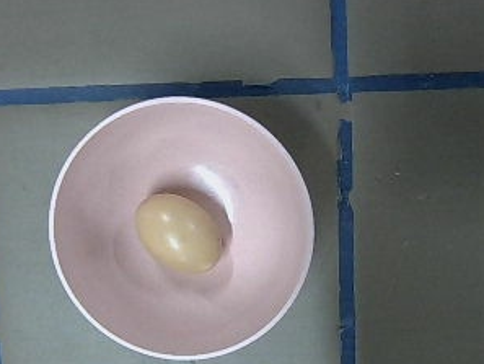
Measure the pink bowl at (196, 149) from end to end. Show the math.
True size ~ 14.9 cm
Edges: (49, 228), (313, 228)
Size in pixels = 313 - 49 = 264 px
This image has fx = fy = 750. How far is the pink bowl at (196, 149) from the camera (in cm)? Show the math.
Distance = focal length * true size / size in pixels = 750 * 14.9 / 264 = 42.3 cm
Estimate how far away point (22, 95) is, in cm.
47.9
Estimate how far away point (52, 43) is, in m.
0.472
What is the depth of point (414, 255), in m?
0.494
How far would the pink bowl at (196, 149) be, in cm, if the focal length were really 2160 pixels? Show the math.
Distance = focal length * true size / size in pixels = 2160 * 14.9 / 264 = 121.9 cm
